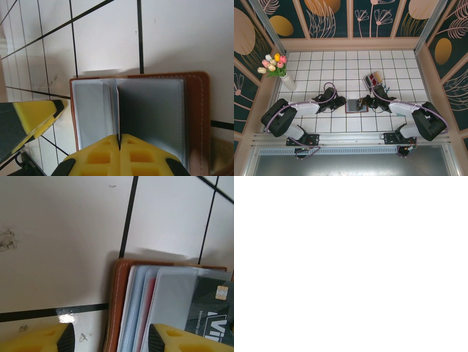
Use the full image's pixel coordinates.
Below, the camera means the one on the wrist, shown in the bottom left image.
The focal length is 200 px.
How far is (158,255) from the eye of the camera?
13.9 cm

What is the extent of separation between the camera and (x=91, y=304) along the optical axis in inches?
4.24

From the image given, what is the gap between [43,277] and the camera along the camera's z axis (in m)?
0.086

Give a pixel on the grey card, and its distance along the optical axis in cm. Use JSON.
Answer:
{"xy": [220, 307], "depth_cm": 16.2}

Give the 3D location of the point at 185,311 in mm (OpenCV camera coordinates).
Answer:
(53, 37, 153)

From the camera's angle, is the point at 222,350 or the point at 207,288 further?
the point at 207,288

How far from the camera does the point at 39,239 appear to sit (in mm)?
81

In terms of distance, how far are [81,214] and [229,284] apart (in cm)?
13.5

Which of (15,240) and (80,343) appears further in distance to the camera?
(80,343)

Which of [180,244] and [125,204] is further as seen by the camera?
[180,244]

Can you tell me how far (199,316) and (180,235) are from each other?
67mm

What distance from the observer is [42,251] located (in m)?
0.083

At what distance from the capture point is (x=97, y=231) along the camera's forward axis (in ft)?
0.329

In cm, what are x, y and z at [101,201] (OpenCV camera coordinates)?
(-0.8, -3.2, 9.8)

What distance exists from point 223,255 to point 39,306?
0.670 feet

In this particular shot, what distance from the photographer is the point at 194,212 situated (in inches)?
6.32

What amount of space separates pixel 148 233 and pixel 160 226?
0.013 m

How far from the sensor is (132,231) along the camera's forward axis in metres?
0.117
